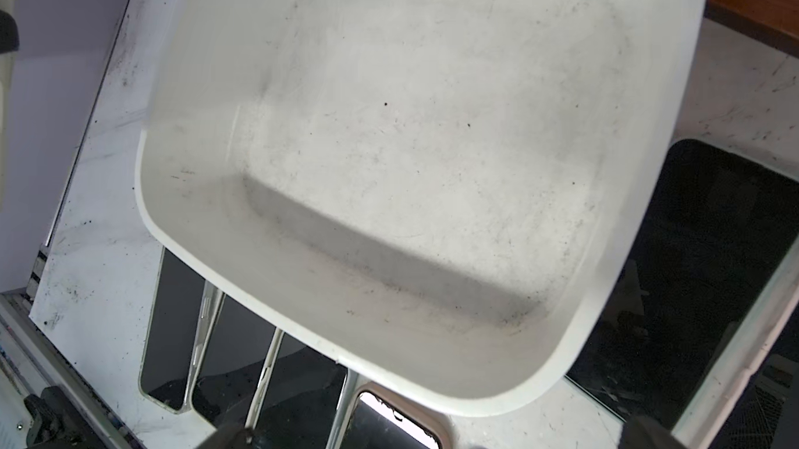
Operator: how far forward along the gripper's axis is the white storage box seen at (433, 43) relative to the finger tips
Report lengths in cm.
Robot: 26.4
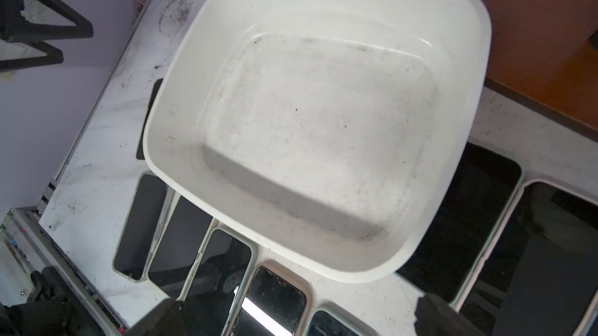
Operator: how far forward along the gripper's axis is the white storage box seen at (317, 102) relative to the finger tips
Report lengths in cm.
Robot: 27.7
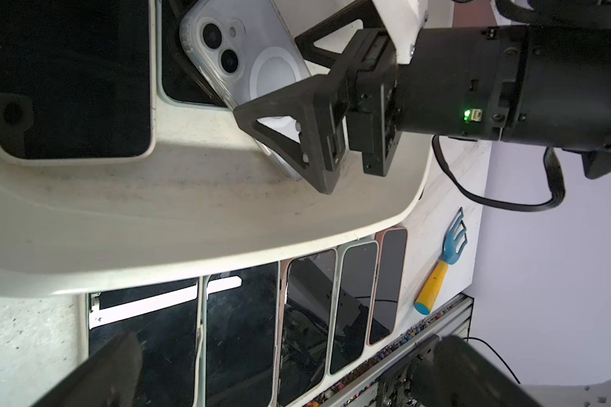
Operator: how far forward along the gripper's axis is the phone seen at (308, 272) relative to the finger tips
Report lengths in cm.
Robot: 17.7
